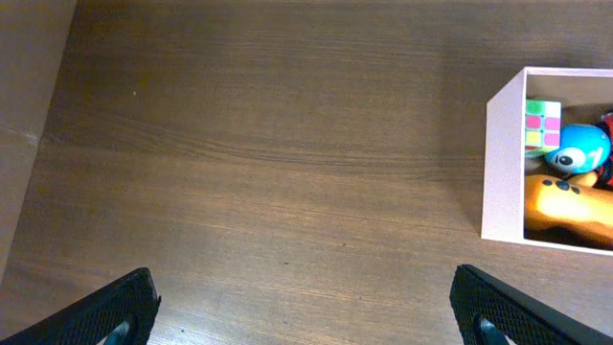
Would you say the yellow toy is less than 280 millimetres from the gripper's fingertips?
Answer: No.
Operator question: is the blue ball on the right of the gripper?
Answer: Yes.
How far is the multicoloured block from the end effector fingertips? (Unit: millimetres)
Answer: 398 millimetres.
